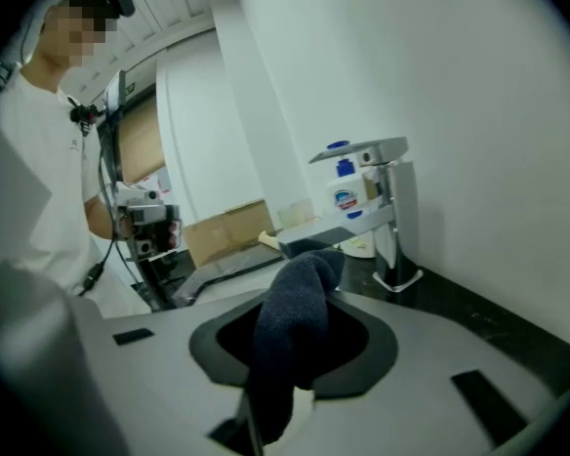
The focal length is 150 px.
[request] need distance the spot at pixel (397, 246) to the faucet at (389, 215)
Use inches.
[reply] Straight line: 1.6 inches.
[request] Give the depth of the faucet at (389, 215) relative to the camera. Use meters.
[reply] 0.120 meters from the camera.
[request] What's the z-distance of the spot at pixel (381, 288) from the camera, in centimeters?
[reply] 16.3 centimeters from the camera.
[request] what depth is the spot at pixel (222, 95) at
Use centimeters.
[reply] The camera is 78.9 centimeters from the spot at pixel (222, 95).
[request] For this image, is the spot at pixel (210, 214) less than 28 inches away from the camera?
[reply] no
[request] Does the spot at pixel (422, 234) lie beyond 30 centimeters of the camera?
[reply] no
